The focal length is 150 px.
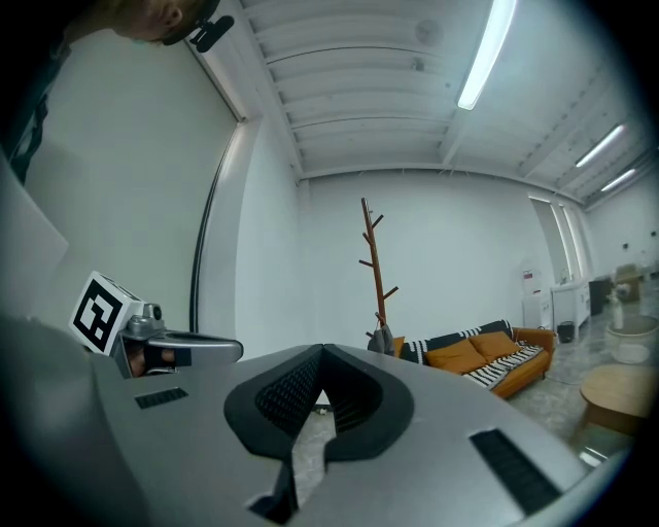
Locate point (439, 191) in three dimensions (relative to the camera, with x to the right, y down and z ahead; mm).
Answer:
(1355, -902, 1558)

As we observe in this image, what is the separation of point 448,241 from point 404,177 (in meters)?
0.943

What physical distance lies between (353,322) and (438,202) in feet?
5.497

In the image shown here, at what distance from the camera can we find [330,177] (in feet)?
5.996

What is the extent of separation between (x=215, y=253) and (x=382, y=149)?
1977 millimetres

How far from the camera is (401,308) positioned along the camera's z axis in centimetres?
139.9

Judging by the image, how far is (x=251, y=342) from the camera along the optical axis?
681 millimetres

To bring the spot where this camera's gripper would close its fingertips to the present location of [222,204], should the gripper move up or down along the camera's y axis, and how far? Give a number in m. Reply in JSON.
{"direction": "up", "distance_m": 0.388}

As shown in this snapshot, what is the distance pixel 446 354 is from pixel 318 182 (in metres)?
2.305

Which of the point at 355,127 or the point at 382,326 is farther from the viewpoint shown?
the point at 355,127

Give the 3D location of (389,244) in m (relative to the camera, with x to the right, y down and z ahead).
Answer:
(0.641, -0.221, 1.546)

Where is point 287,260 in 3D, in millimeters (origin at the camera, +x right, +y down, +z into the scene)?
(-337, -40, 1275)

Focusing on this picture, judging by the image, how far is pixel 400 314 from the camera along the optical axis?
4.558 ft

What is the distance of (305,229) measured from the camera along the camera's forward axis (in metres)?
1.696

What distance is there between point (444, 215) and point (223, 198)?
6.764 ft

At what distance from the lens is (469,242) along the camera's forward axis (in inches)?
54.20

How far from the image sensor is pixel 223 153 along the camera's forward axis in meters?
0.786

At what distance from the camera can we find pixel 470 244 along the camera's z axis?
1.369m

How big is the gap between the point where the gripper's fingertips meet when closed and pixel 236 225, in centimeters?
76.4

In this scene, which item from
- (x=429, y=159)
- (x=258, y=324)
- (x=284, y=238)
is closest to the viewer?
(x=258, y=324)

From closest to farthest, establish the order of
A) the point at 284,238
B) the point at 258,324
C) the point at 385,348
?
the point at 385,348 → the point at 258,324 → the point at 284,238

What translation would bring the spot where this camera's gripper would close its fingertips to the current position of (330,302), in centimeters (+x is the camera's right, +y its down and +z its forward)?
(2.6, 31.2, 142.4)

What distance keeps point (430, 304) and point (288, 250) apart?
1.448 meters

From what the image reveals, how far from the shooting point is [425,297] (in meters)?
1.371

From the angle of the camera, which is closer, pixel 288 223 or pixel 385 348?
pixel 385 348

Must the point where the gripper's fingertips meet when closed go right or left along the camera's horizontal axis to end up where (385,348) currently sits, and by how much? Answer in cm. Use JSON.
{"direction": "right", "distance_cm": 25.6}

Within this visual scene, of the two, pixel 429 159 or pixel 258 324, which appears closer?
pixel 258 324
